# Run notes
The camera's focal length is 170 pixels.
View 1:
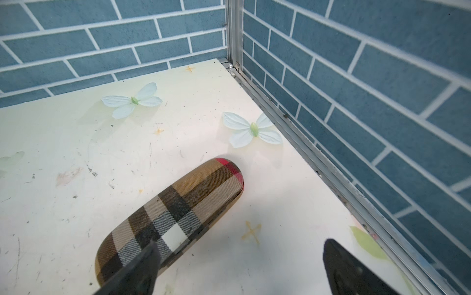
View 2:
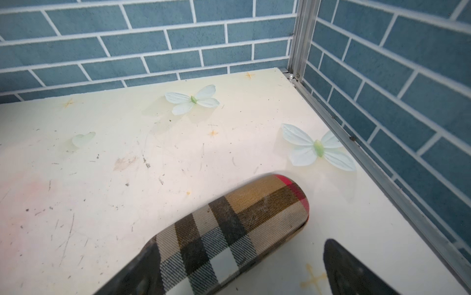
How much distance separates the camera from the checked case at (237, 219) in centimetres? Roughly 14.3 cm.
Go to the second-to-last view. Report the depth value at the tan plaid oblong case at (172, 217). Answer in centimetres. About 16.2 cm.
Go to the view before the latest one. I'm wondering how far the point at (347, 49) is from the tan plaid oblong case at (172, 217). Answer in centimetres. Looks like 28.7 cm.
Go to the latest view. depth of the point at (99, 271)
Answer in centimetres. I'd estimate 15.4 cm.
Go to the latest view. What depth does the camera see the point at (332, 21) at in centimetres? I'd estimate 32.4 cm.
